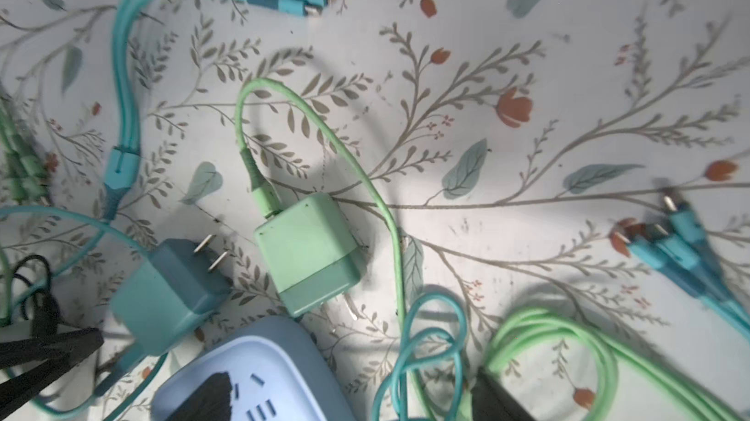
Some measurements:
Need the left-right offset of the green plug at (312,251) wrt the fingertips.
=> 1.7 cm left
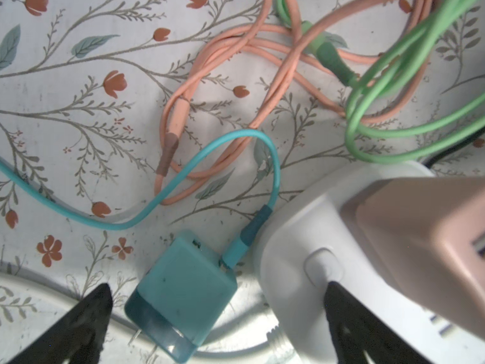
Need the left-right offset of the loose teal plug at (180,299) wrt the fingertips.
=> 1.7 cm left
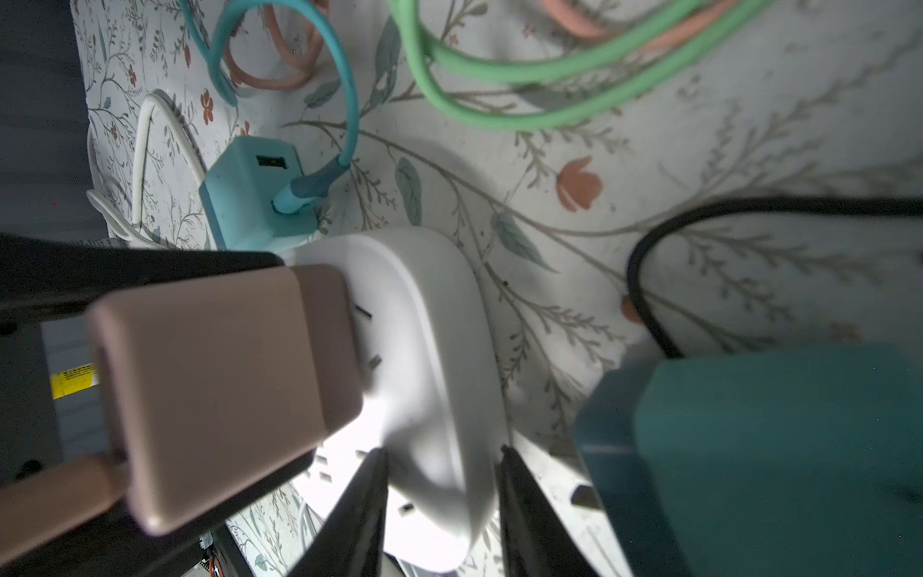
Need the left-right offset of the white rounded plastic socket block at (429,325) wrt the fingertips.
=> 0.3 cm left
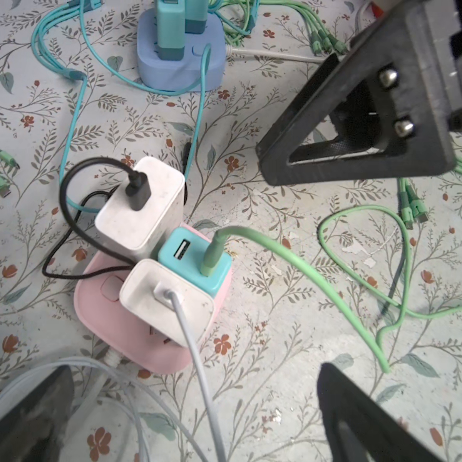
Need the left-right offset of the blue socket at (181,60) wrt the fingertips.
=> 1.0 cm left
